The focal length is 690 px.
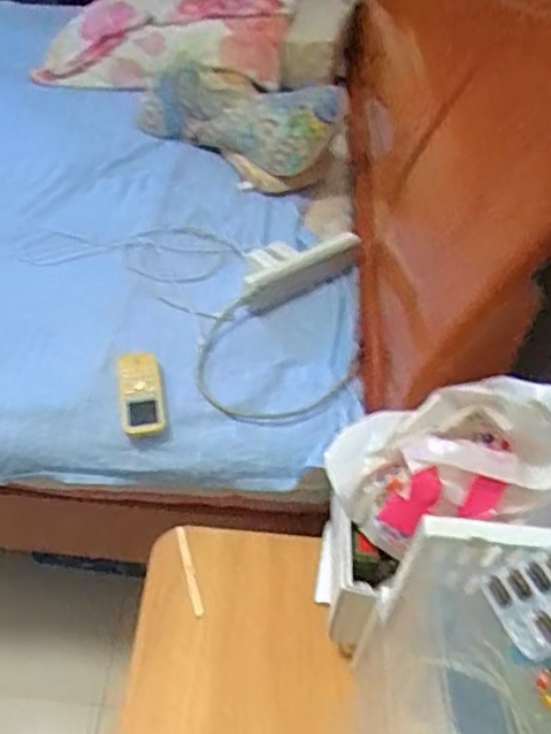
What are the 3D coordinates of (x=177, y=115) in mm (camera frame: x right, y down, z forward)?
(-192, -481, 1376)

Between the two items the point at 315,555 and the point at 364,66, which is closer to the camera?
the point at 315,555

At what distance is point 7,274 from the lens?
1.170 m

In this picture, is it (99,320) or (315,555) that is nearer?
(315,555)

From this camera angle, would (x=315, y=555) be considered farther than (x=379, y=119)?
No

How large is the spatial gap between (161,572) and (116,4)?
1.208 metres

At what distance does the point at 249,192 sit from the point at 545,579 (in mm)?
923

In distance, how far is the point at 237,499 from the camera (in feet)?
2.951

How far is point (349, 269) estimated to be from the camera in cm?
110.1

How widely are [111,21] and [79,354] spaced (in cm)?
80.6

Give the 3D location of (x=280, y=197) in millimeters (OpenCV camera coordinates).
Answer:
(4, -291, 1245)

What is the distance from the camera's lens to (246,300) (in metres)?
1.031

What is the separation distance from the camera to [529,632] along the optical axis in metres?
0.450

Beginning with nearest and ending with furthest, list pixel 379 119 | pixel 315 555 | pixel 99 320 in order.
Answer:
pixel 315 555 < pixel 99 320 < pixel 379 119

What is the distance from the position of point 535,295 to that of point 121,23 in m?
1.147

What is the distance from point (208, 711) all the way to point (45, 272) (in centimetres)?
79.6

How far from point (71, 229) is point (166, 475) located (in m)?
0.531

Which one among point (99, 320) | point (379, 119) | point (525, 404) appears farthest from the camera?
point (379, 119)

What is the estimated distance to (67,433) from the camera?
0.864 metres

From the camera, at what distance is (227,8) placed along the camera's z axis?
4.493 ft

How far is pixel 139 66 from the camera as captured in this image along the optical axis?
1.410 metres

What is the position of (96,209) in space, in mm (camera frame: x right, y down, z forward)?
(-307, -266, 1183)

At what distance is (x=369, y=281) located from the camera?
1045 millimetres
